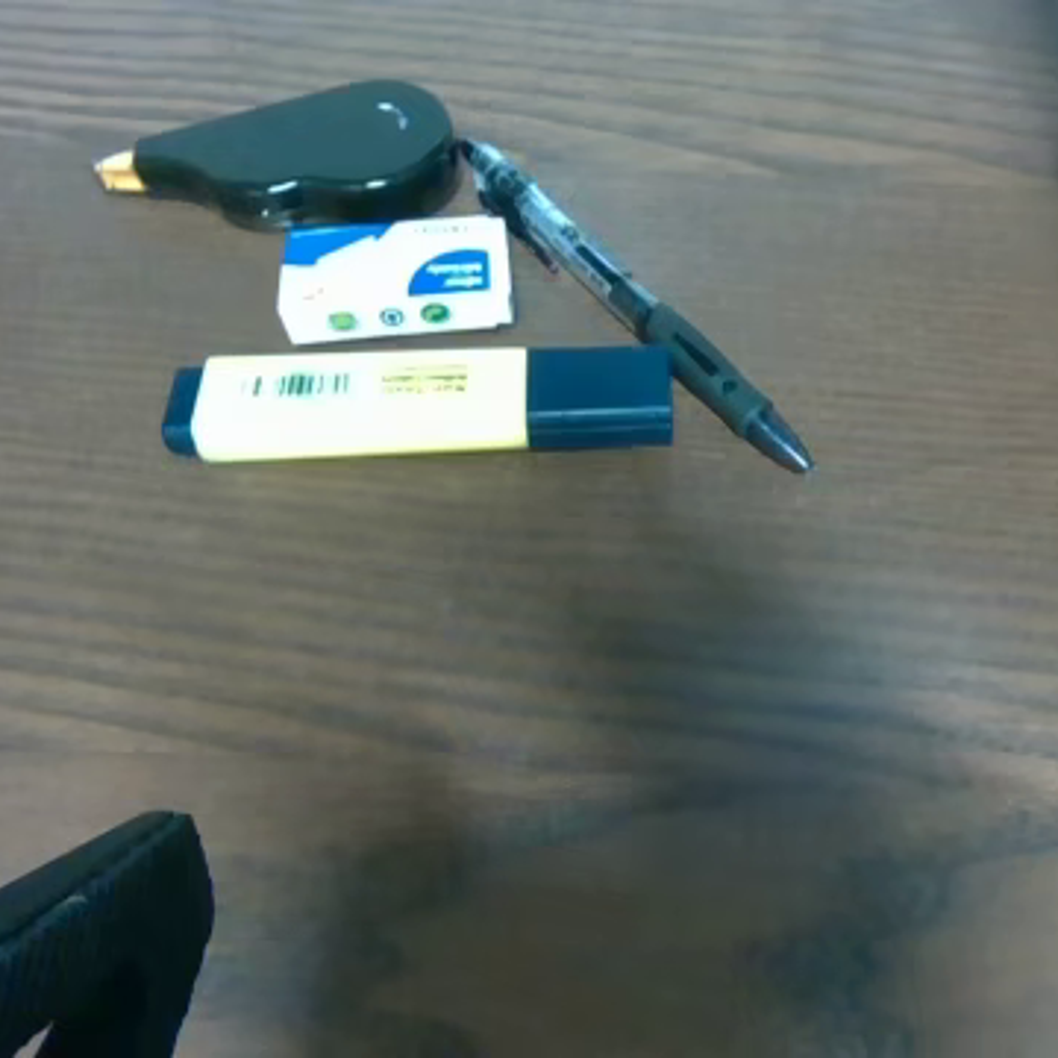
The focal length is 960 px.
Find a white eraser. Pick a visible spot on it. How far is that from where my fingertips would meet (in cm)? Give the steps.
Where the fingertips would meet: at (630, 868), depth ≈ 9.5 cm
White eraser: at (380, 280), depth ≈ 23.3 cm
Ahead = object depth − fingertip depth = 23.3 − 9.5 = 13.8 cm
Right of the fingertips ≈ -6.2 cm
Down from the fingertips ≈ -9.5 cm
Total distance = √(ahead² + right² + down²) = √(13.8² + (-6.2)² + (-9.5)²) = 17.9 cm
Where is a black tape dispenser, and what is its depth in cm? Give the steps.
Position in the image: (327, 157)
Edges: (98, 171), (452, 144)
Apparent size = √((452 − 98)² + (171 − 144)²) = 355 px
Actual size ≈ 10.0 cm
Distance from the camera = focal length × actual size ÷ apparent size = 960 × 10.0 ÷ 355 = 27.0 cm
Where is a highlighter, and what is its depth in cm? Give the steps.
Position in the image: (321, 407)
Edges: (168, 411), (670, 393)
Apparent size = √((670 − 168)² + (411 − 393)²) = 502 px
Actual size ≈ 11.4 cm
Distance from the camera = focal length × actual size ÷ apparent size = 960 × 11.4 ÷ 502 = 21.8 cm
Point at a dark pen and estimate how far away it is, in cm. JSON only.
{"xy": [509, 192], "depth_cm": 26.0}
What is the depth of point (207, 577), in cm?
20.8
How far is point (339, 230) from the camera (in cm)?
24.0
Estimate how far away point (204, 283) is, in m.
0.252
